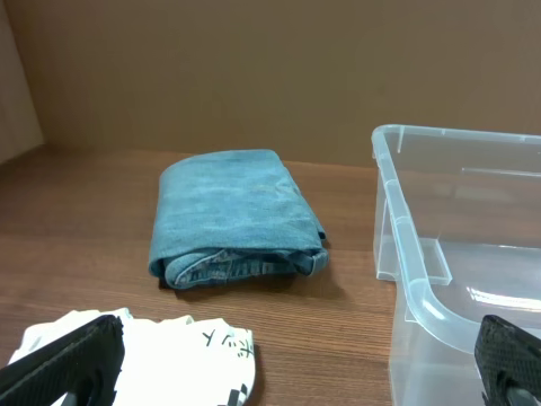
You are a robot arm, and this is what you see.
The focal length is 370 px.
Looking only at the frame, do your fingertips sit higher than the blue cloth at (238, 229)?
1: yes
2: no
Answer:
2
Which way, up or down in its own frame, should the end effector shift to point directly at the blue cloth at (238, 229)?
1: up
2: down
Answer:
2
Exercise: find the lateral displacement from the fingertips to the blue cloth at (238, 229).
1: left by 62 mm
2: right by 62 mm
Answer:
1
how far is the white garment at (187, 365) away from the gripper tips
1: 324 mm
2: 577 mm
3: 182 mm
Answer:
3
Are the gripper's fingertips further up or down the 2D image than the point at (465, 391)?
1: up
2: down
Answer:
1
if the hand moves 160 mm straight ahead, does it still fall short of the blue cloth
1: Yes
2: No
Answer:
1
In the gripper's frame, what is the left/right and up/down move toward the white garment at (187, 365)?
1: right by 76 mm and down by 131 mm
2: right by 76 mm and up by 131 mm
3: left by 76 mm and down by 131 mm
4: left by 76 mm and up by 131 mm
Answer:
3
